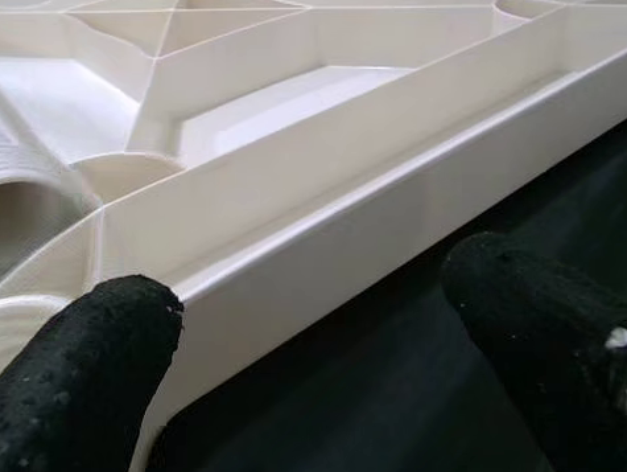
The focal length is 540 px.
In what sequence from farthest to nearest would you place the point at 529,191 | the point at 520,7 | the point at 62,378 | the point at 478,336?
the point at 520,7 → the point at 529,191 → the point at 478,336 → the point at 62,378

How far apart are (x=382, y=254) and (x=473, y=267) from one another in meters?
0.07

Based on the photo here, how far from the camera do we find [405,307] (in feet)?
0.55

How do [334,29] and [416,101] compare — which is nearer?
[416,101]

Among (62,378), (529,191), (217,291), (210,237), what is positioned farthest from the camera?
(529,191)

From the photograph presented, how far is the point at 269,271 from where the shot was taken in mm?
131

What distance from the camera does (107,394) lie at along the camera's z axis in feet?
0.24

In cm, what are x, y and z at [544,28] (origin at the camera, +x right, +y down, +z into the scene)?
(10.2, -9.2, 24.1)

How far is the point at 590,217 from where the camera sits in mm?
194

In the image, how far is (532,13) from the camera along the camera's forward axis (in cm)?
26.5

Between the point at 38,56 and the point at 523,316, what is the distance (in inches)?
15.49

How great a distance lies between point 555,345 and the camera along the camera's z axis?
7.2cm

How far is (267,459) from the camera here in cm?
13.3

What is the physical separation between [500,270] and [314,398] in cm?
7.7

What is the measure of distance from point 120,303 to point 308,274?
0.216ft

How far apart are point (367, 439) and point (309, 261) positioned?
0.05 metres

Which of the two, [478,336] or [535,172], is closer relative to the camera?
[478,336]

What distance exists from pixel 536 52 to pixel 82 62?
0.897ft

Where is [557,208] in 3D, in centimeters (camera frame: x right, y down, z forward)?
(8.7, -1.0, 19.5)

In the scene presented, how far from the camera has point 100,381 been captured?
71 millimetres

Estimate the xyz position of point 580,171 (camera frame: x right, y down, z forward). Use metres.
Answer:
(0.102, -0.025, 0.210)

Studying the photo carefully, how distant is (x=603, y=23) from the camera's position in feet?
0.80

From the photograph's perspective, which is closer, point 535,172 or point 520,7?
point 535,172
